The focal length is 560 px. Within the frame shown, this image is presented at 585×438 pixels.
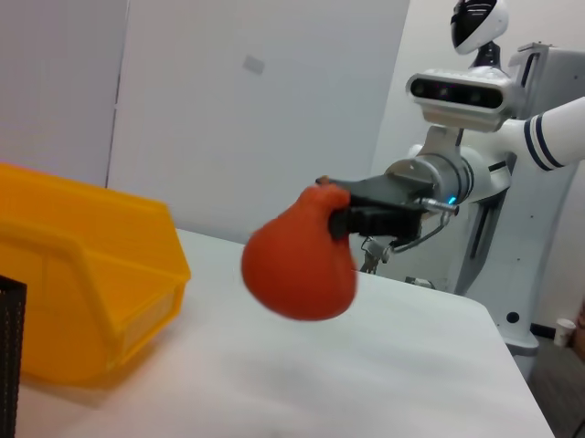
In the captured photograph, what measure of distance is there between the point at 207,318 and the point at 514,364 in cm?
34.1

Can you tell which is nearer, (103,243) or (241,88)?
(103,243)

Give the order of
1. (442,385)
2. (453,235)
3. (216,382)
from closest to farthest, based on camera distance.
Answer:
(216,382) < (442,385) < (453,235)

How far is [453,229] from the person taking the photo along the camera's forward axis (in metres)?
2.365

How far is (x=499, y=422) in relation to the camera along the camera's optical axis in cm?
49.2

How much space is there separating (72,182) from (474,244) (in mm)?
1859

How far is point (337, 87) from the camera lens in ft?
2.735

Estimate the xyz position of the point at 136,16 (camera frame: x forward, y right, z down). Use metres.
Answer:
(0.832, -0.222, -0.304)

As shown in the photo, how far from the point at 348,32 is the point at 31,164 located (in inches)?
18.46

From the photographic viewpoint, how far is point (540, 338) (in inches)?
117.30

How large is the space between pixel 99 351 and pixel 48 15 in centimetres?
44.0

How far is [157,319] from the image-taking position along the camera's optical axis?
0.472 m

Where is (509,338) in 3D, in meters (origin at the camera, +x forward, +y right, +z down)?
(2.140, 0.850, 0.449)

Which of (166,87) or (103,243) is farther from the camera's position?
(166,87)

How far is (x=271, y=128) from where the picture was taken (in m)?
0.856

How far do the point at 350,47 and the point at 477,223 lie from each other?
1.472 m

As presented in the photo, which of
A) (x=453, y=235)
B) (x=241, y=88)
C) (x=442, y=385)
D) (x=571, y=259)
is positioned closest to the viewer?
(x=442, y=385)

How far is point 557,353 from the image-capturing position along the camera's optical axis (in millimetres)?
2810

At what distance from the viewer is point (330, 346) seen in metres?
0.572

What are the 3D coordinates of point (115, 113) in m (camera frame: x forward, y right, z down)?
(0.869, -0.265, -0.168)

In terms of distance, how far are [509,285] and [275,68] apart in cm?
158.2

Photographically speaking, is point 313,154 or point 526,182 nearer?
point 313,154

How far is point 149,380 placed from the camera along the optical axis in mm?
450
